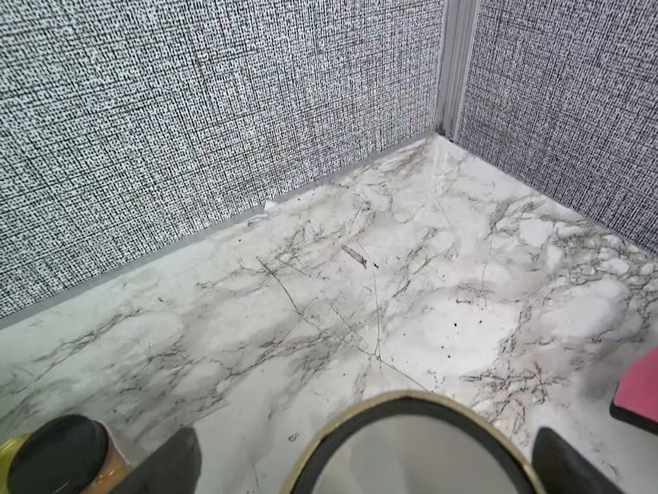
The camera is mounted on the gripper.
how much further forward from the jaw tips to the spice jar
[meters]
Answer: 0.055
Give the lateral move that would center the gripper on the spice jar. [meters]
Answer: left: 0.153
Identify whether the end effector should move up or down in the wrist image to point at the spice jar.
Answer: down
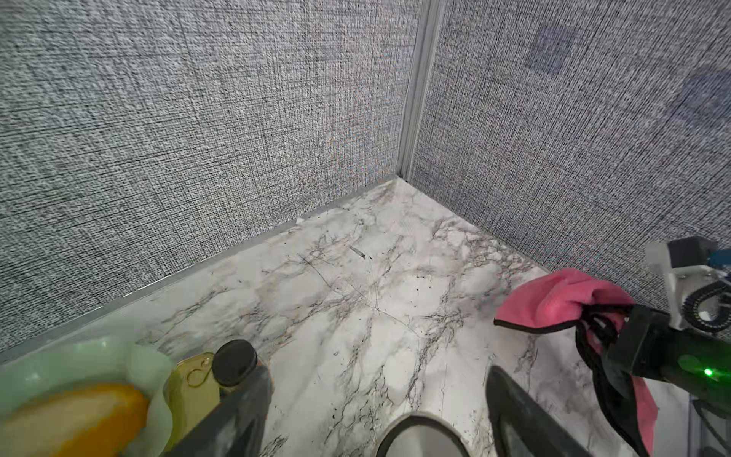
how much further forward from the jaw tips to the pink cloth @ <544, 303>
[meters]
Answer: 0.213
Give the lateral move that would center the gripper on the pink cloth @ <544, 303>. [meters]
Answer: right: 0.238
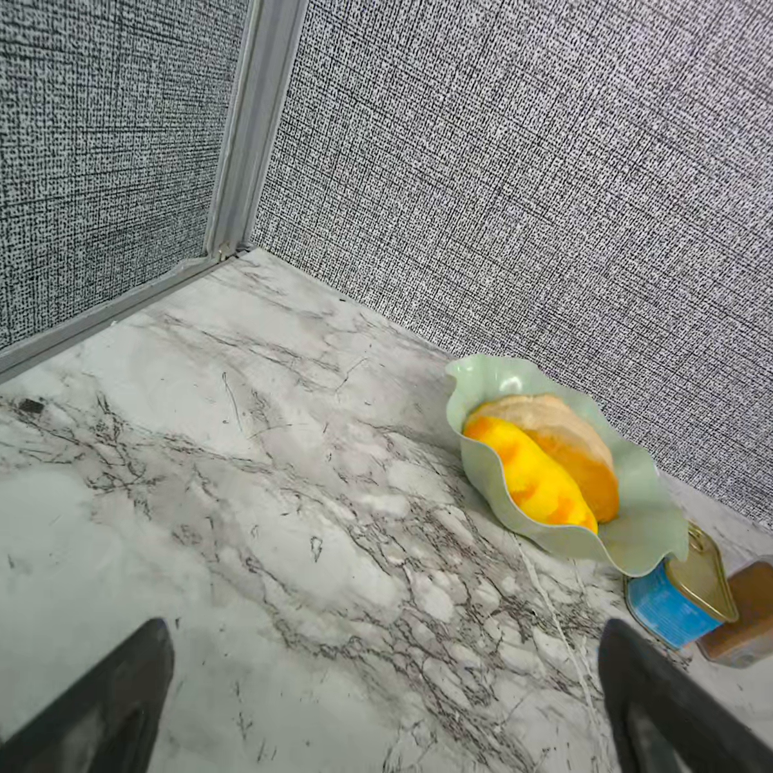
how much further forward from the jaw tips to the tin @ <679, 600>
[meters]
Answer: 0.155
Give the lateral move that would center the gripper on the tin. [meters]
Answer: right: 0.221
